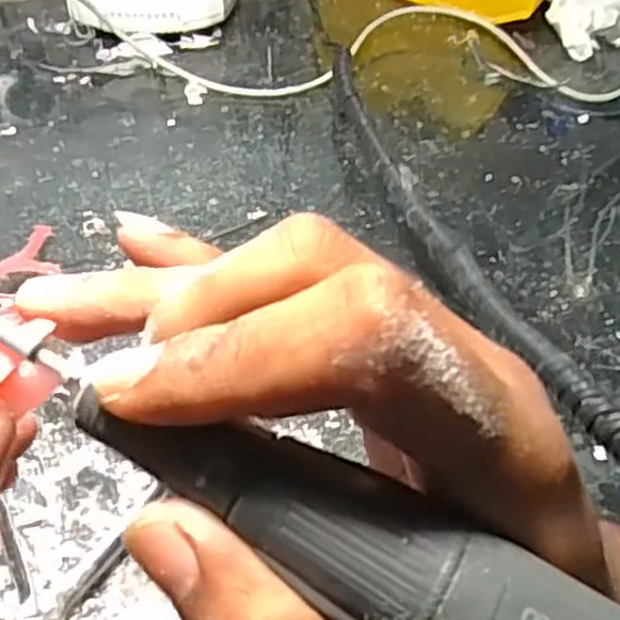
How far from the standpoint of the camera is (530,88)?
494 millimetres

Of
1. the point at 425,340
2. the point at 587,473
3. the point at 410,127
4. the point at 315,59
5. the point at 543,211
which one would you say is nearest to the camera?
the point at 425,340

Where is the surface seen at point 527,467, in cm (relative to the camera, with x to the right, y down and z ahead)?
(3.7, 2.7, 12.7)

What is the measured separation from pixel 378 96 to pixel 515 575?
39.2 cm

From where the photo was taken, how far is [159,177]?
1.335 feet

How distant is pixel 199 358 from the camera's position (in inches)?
4.74

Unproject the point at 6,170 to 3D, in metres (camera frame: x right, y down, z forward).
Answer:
(-0.157, -0.072, 0.401)

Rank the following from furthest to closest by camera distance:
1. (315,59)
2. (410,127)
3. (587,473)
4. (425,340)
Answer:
(315,59)
(410,127)
(587,473)
(425,340)

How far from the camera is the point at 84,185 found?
0.397 meters

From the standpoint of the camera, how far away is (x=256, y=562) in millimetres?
126

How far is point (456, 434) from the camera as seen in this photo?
0.394 feet

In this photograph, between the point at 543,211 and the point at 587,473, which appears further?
the point at 543,211

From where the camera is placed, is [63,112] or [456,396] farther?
[63,112]

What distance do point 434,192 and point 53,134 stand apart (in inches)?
8.29

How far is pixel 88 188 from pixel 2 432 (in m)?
0.268

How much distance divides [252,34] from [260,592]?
0.454 meters

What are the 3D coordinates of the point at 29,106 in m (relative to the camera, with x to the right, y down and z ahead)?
(-0.159, -0.115, 0.440)

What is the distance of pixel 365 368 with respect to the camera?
110 mm

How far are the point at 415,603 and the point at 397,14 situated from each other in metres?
0.493

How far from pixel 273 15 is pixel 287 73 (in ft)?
0.236

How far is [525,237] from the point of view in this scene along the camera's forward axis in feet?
1.295

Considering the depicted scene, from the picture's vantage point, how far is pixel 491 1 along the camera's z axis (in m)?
0.527

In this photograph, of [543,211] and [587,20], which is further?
[587,20]
